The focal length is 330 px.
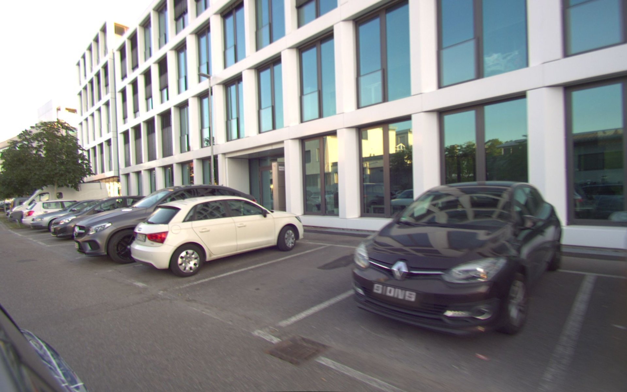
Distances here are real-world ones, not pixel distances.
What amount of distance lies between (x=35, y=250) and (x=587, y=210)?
15.1 metres

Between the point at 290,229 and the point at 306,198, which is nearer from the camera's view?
the point at 290,229

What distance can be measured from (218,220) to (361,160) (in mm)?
5582

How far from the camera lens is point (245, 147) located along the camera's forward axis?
47.9 ft

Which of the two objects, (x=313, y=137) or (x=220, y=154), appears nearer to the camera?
(x=313, y=137)

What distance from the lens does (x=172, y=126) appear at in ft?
65.7

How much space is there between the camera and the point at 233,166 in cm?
1640

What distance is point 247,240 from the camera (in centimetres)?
692

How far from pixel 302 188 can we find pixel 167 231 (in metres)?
7.12

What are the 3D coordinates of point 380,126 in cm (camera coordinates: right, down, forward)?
(224, -205, 1010)

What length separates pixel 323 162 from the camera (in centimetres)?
1186

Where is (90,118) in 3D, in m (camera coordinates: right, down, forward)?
(-23.51, -7.96, 35.06)

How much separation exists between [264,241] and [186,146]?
15.4 metres

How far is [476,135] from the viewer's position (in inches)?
319

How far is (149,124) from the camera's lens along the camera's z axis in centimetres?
2372

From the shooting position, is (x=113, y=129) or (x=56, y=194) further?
(x=113, y=129)

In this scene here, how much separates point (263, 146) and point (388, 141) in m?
5.82

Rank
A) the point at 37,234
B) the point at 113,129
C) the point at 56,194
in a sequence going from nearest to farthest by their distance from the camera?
the point at 37,234 → the point at 56,194 → the point at 113,129

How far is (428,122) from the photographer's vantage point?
344 inches

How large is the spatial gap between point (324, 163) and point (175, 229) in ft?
22.3

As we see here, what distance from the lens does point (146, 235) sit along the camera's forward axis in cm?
596

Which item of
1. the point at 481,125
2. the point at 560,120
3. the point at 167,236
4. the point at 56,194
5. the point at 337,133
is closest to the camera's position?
the point at 167,236

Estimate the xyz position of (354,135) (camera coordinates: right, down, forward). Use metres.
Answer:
(1.47, -1.88, 10.58)
